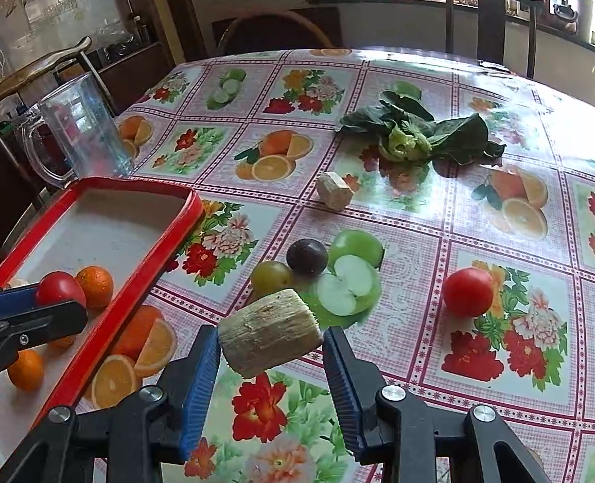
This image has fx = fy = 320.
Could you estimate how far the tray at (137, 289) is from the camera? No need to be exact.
approx. 21 cm

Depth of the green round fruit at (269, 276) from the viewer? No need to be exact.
approx. 20 cm

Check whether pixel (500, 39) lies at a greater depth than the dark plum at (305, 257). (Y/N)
Y

